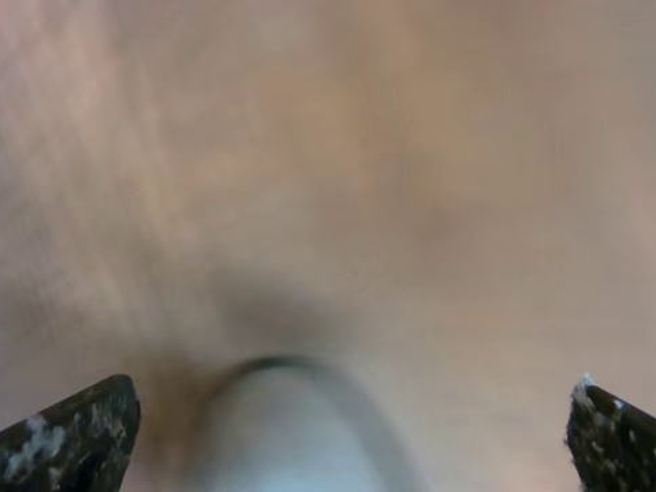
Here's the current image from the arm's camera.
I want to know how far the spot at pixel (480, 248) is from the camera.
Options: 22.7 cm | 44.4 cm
22.7 cm
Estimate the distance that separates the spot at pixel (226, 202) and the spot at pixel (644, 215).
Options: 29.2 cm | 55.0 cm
29.2 cm
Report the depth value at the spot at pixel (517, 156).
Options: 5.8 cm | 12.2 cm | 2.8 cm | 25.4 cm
25.4 cm
